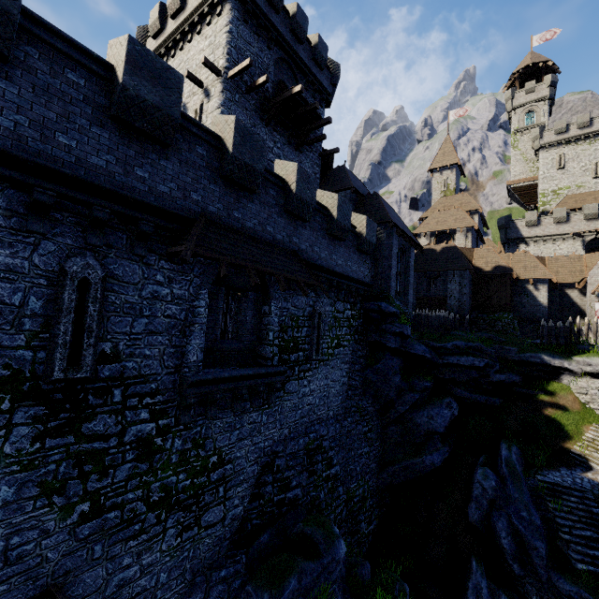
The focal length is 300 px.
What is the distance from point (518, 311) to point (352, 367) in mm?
23441

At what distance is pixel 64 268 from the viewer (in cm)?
632

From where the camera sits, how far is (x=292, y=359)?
12.5 metres

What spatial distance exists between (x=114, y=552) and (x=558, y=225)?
53713mm

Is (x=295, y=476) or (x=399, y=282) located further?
(x=399, y=282)

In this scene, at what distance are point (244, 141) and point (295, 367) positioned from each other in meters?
8.59

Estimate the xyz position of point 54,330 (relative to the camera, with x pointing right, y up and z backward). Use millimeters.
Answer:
(-5076, -650, -6211)

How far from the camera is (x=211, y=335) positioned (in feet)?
32.2

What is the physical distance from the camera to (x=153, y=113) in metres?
7.02

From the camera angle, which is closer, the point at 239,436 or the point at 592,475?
the point at 239,436

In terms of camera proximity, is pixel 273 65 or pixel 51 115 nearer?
pixel 51 115

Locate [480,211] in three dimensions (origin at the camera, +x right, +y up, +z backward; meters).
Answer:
(21.32, 10.30, -35.25)

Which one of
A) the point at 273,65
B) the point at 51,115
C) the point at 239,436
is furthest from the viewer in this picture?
the point at 273,65

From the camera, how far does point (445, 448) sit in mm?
17719

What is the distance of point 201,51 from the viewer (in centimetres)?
1820

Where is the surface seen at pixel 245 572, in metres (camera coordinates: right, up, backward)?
(-1.72, -8.70, -9.55)

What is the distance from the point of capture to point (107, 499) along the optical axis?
23.2ft

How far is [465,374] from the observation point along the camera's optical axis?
20000mm

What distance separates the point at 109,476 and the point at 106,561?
1.96 meters

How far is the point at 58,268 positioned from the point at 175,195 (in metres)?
3.21

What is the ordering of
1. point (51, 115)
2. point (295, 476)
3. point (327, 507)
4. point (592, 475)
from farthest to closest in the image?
point (592, 475)
point (327, 507)
point (295, 476)
point (51, 115)

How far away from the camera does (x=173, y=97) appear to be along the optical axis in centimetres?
732

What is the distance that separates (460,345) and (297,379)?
13833 mm
